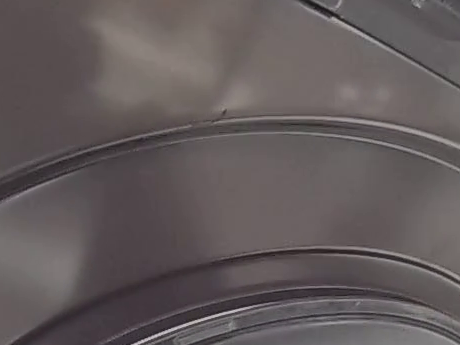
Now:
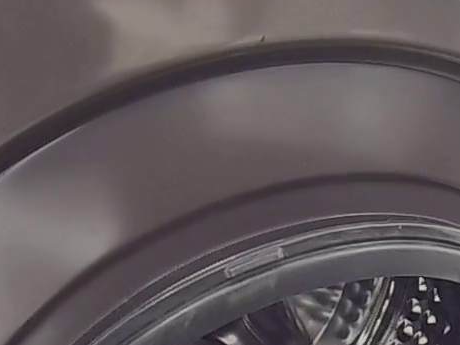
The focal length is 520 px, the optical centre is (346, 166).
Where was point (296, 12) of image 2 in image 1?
[267, 84]
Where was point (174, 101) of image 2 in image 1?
[137, 165]
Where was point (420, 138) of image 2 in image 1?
[387, 212]
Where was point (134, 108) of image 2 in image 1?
[97, 170]
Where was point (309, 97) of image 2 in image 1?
[275, 168]
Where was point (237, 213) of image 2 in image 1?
[195, 279]
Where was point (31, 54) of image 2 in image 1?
out of view
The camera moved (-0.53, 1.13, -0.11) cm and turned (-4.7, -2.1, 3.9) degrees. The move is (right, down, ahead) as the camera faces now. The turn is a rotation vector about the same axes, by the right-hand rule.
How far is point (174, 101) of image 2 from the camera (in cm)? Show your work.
Same point in image 1: (137, 165)
Lens distortion: too large to triangulate
Depth by eye ≈ 15.3 cm
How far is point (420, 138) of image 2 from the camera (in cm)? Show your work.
Same point in image 1: (387, 212)
Lens distortion: small
With the camera's turn undone = (387, 212) rotated by (4.7, 2.1, -3.9) degrees = (408, 166)
Parallax in y = 166 - 138 = 28 px
Pixels from centre = 166 - 166 = 0 px
Depth = (focal length · move down - pixels from centre · move ahead) / parallax = (520 · 1.13 - 0 · (-0.11)) / 28 = (587.6 - 0) / 28 = 587.6 / 28 = 21.0 cm
